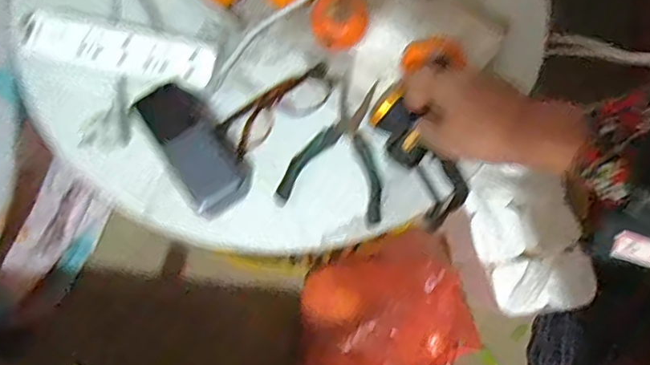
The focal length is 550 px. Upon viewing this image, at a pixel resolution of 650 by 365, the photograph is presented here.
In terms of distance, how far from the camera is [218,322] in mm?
1019

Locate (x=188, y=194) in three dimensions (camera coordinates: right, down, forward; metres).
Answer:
(-0.126, 0.011, 0.504)

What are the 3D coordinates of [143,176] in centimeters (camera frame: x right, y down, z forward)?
(-17.7, -0.6, 52.7)

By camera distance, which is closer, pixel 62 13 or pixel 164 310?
pixel 62 13

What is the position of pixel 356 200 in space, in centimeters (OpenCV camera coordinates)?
(3.2, 1.8, 55.1)

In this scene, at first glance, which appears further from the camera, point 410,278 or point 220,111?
point 410,278

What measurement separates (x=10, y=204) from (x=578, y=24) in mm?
937

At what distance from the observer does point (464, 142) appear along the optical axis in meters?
0.43

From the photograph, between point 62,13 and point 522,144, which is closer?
point 522,144

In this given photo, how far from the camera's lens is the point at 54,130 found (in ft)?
1.84

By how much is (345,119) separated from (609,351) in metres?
0.65

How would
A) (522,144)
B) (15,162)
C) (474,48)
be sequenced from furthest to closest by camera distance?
(15,162) → (474,48) → (522,144)

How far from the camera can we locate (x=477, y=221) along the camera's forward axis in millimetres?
845

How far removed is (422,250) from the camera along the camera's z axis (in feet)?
3.31

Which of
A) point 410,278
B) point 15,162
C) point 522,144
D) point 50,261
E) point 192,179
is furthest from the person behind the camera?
point 410,278

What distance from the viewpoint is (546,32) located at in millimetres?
623

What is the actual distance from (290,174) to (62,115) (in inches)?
9.46

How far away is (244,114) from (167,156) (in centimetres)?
9.5

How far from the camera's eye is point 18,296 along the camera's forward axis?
0.87 m

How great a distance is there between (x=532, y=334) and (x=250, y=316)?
50.5 centimetres

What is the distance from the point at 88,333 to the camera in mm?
913

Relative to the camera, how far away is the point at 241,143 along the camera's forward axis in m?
0.56
